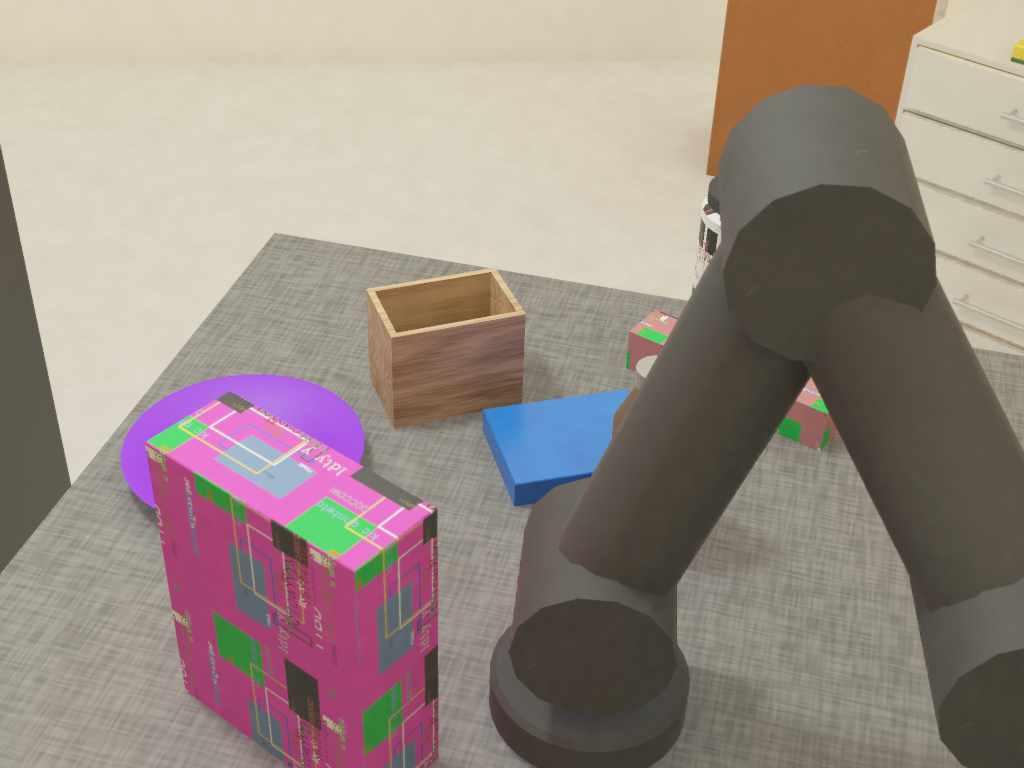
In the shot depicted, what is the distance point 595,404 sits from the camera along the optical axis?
1.120 meters

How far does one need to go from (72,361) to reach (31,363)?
1.022m

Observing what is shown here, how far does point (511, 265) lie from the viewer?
9.295 feet

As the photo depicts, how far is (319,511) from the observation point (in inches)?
28.90

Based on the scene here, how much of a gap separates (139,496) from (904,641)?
1.808 feet

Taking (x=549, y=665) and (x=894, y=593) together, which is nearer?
(x=549, y=665)

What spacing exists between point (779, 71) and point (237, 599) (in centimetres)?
243.8

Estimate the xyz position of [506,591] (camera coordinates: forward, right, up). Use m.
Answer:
(0.980, -0.004, -0.145)

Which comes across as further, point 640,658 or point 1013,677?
point 640,658

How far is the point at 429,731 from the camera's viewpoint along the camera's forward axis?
2.744 feet

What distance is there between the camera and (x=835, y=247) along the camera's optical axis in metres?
0.628

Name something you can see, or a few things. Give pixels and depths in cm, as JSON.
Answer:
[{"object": "bin", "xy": [445, 353], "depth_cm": 109.8}]

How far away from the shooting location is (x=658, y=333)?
46.22 inches

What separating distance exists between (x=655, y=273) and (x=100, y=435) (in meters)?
1.132

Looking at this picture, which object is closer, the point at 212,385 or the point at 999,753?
the point at 999,753

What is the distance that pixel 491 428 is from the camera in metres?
1.092

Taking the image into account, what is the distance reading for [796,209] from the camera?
61.8 cm

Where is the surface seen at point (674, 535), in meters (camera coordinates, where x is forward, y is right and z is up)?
(0.761, 0.088, -0.082)
